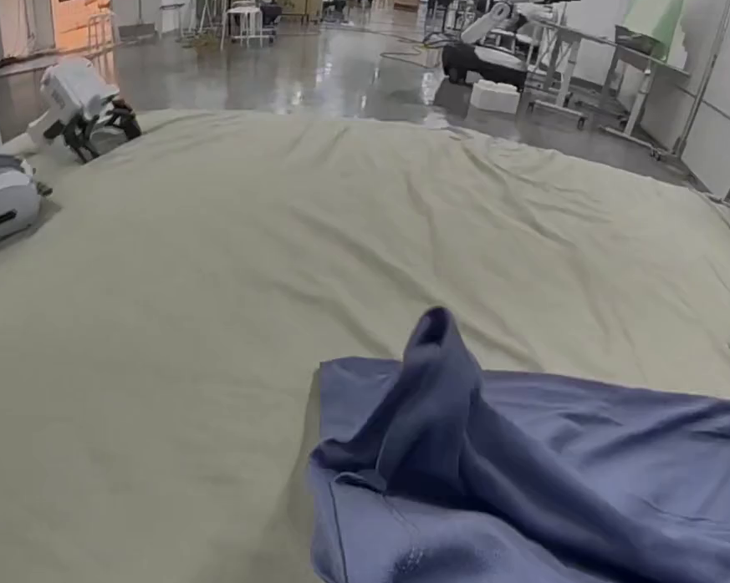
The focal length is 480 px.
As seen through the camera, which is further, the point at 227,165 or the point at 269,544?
the point at 227,165

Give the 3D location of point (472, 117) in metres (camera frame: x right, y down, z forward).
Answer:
(0.710, -1.198, 3.061)

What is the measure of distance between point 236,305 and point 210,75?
398.3 cm

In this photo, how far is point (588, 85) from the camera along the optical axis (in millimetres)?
4644

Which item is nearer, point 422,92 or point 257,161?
point 257,161

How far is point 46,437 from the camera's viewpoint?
0.283 meters

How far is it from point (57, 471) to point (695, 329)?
0.656 m

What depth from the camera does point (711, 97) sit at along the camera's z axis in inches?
101.97

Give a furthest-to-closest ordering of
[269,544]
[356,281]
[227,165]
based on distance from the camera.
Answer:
[227,165]
[356,281]
[269,544]

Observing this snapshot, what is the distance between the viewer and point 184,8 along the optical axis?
17.982 ft

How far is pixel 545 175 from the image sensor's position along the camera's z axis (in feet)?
2.635

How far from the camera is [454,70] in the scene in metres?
3.667

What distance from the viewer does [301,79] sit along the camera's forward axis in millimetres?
3608

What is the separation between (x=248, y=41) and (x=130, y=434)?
5614mm

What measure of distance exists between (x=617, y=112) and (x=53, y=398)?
194.34 inches

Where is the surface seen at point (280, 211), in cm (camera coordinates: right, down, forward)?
(-10.1, -9.9, 57.1)

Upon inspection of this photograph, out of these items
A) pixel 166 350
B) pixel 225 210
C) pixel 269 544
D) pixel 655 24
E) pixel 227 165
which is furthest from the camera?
pixel 655 24

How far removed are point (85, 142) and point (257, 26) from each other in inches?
195.49

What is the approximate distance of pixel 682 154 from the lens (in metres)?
2.971

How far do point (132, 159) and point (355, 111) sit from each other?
95.22 inches

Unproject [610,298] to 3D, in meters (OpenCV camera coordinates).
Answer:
(0.283, -0.001, 0.505)

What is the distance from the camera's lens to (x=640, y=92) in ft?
11.014
